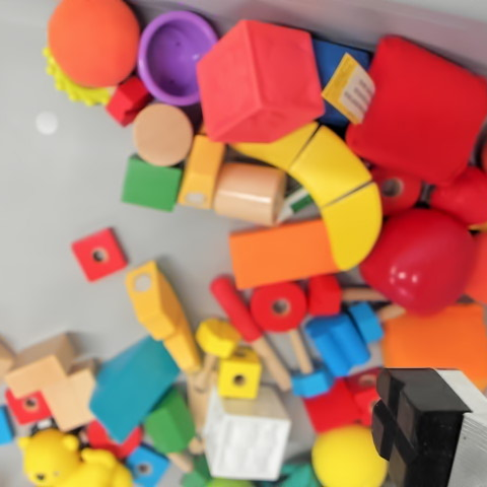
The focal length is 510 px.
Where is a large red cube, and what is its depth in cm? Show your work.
Position in the image: (259, 81)
Opposite edges: (199, 89), (318, 73)
Size in the image = sqrt((318 - 199)^2 + (89 - 73)^2) = 120 px
True size ≈ 7.7 cm
Distance from the camera = focal length * true size / size in the image = 510 * 7.7 / 120 = 32.7 cm
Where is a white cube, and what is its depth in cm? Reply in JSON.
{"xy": [246, 436], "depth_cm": 41.2}
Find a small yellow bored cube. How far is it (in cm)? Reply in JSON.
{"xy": [237, 373], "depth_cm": 42.6}
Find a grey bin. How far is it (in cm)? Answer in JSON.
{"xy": [44, 204], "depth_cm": 41.6}
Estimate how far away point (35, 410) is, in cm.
45.2
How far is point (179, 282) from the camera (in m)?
0.437
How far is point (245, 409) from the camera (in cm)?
41.7
